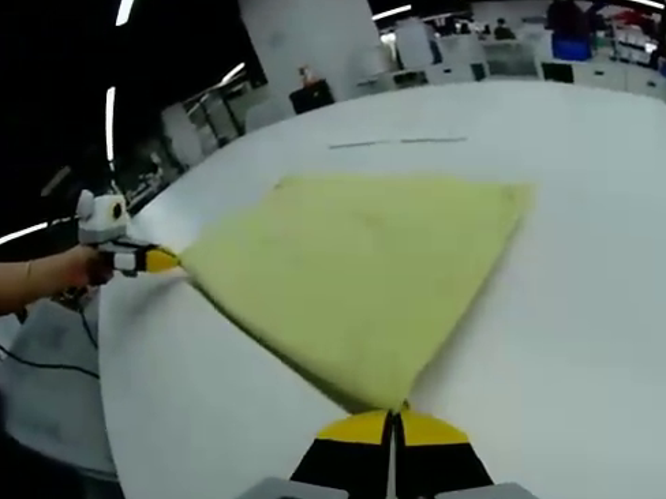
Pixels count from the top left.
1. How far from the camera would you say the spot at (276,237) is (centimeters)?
about 30.4 centimetres
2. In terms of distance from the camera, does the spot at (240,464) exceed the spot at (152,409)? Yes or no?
no
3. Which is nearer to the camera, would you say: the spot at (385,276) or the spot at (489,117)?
the spot at (385,276)
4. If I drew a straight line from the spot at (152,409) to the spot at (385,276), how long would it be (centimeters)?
about 22.9 centimetres
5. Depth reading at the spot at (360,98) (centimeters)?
about 110.6 centimetres
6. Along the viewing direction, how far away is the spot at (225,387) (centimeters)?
about 17.7 centimetres
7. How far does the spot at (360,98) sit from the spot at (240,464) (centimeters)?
about 124.9 centimetres
